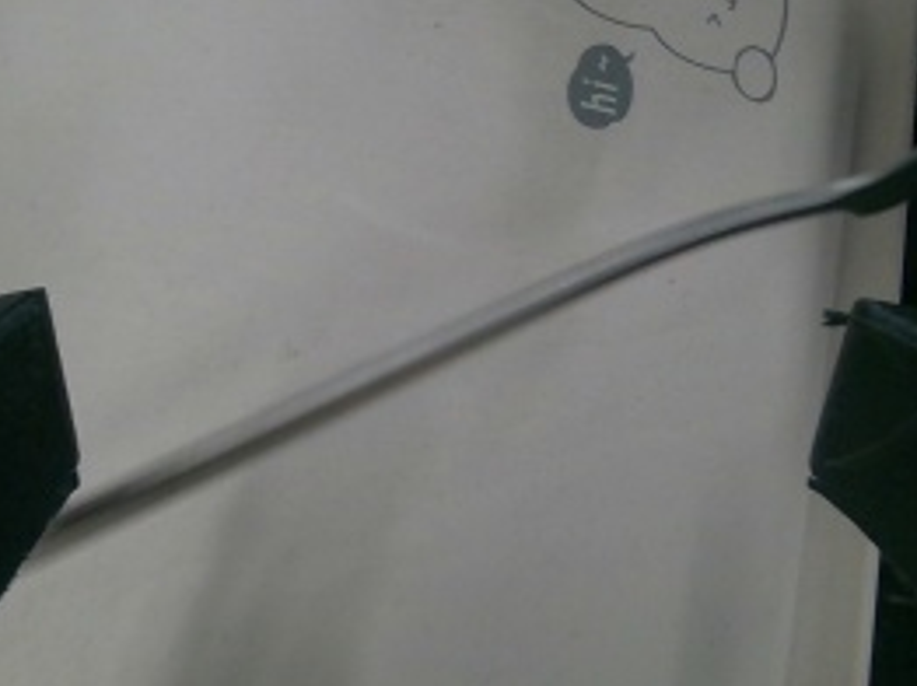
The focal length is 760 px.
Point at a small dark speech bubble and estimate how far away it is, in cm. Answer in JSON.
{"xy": [600, 85], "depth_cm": 21.4}
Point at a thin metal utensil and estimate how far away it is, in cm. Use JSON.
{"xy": [141, 491], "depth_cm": 15.6}
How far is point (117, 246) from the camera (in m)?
0.175
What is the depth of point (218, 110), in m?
0.193
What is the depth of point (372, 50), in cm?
20.7
